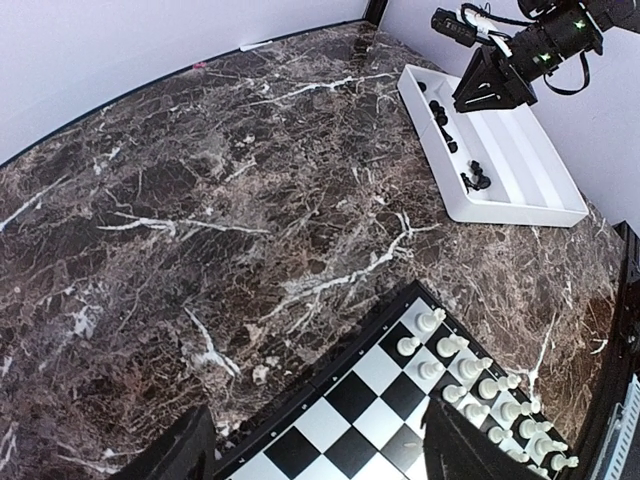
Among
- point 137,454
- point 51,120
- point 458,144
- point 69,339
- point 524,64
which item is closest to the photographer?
point 137,454

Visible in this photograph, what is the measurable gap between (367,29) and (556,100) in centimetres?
40.8

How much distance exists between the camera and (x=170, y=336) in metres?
0.259

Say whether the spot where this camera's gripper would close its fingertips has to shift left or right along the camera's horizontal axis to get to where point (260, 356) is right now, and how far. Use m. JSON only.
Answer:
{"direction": "left", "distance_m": 0.044}

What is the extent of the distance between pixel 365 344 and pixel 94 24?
463mm

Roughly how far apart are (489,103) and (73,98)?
0.535m

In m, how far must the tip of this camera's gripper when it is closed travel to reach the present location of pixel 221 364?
0.187

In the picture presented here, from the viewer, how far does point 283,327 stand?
0.284m

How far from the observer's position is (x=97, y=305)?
25.4 cm

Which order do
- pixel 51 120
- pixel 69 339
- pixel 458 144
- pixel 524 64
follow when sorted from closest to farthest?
pixel 69 339
pixel 524 64
pixel 51 120
pixel 458 144

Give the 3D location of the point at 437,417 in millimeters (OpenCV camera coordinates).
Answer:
(34, 48, 81)

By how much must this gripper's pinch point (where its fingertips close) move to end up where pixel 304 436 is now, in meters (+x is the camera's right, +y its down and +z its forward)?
(-0.008, 0.091, 0.135)

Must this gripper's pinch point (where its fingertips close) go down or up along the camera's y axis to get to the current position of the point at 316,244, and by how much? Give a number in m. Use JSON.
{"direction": "up", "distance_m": 0.051}

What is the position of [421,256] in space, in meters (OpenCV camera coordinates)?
(0.116, 0.016, 0.350)

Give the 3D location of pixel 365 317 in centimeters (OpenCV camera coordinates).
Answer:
(4.9, 6.9, 30.3)

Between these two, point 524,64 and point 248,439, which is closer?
point 248,439

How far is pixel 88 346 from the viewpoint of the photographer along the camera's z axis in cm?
23.6

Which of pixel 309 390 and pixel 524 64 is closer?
pixel 309 390

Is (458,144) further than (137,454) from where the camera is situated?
Yes

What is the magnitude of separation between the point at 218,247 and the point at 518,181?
408 mm

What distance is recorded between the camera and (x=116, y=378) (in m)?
0.230

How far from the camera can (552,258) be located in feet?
1.304

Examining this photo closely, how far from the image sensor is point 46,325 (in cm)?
23.3

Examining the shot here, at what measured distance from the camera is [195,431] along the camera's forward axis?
7.5 centimetres

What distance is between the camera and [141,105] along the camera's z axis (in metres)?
0.377

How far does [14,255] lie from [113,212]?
0.119m

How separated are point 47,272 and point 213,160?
209 mm
